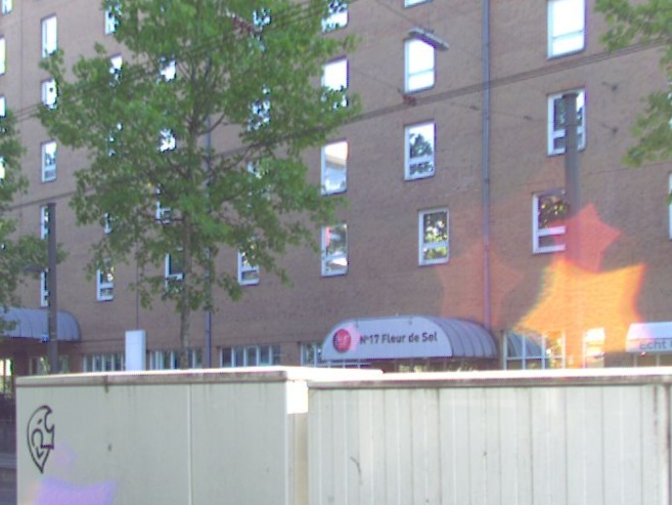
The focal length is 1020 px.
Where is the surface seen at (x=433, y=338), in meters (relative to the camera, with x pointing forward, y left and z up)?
(29.59, -2.68, -2.40)

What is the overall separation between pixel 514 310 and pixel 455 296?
6.58ft

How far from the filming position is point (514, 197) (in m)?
31.8

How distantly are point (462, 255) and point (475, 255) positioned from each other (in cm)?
43

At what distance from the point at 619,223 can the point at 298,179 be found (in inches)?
512

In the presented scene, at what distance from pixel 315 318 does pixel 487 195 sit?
24.0 ft

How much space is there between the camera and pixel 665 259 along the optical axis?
95.3 ft

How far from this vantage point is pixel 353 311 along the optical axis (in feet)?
114

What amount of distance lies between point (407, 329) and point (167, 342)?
13.0m

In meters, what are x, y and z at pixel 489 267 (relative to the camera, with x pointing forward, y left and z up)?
(31.93, -4.52, -0.52)

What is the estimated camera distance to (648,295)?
29.2 metres

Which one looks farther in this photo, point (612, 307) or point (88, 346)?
point (88, 346)

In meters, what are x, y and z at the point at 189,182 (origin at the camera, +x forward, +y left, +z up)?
(21.49, 3.09, 1.42)

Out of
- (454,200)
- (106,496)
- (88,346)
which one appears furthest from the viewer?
(88,346)

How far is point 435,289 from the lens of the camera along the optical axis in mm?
32974

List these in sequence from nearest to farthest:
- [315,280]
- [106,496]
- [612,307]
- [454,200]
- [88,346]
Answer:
[106,496] → [612,307] → [454,200] → [315,280] → [88,346]

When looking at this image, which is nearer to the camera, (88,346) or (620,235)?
(620,235)

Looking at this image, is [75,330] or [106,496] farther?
[75,330]

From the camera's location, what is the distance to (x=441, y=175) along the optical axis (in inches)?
1315

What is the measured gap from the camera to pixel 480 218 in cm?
3237

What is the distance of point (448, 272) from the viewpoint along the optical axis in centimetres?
3289

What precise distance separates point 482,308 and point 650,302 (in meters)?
4.97

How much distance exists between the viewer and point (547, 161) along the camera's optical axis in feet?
103
